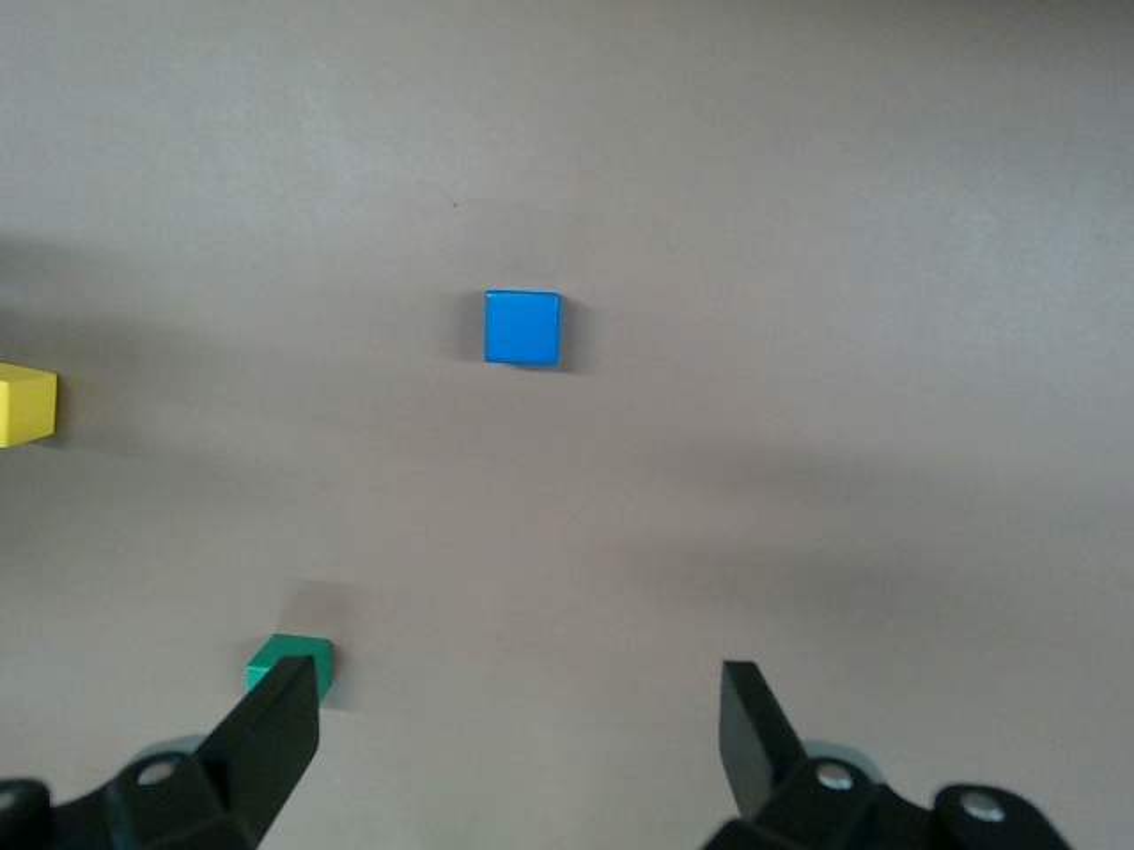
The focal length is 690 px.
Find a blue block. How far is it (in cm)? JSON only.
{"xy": [521, 319], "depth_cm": 46.6}
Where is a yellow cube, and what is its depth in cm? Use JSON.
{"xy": [25, 388], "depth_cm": 50.2}
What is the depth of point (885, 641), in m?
0.575
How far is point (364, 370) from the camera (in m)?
0.529
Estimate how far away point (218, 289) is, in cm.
51.6
